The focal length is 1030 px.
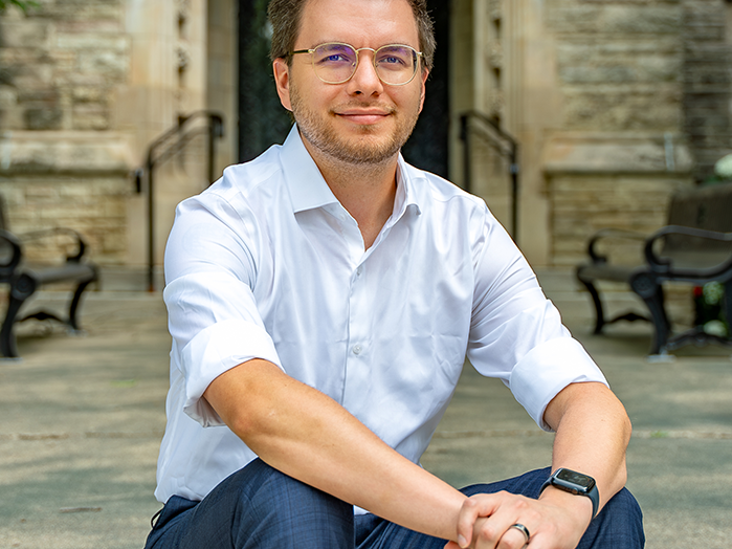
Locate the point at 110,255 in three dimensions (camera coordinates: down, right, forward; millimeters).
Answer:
(-177, -2333, 9394)

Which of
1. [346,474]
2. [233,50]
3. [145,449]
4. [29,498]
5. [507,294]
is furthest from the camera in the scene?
[233,50]

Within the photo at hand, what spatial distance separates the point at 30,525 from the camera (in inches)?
106

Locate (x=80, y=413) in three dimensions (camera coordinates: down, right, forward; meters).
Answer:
(0.59, -1.21, 4.35)

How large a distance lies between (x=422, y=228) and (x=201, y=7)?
8.62 metres

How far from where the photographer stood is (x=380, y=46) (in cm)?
167

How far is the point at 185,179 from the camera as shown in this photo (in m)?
9.78

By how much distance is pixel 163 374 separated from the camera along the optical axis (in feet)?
17.8

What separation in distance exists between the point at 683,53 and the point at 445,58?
2.74 metres

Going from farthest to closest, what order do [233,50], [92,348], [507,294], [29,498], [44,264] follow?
[233,50] > [44,264] > [92,348] > [29,498] > [507,294]

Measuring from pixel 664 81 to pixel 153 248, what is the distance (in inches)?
195

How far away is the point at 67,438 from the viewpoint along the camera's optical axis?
12.6 feet

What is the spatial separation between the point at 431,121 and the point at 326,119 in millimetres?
10174

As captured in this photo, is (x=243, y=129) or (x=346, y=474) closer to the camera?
(x=346, y=474)

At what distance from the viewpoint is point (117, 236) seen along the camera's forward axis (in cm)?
935

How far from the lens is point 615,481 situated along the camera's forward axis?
1489 mm

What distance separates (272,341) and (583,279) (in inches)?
238

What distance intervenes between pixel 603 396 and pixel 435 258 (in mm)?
350

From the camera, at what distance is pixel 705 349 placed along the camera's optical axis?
6790mm

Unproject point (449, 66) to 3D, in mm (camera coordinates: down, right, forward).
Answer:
(-2355, 949, 11657)

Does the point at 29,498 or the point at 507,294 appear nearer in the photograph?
the point at 507,294

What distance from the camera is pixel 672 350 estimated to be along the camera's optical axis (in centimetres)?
659

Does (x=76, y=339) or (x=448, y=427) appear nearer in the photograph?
(x=448, y=427)
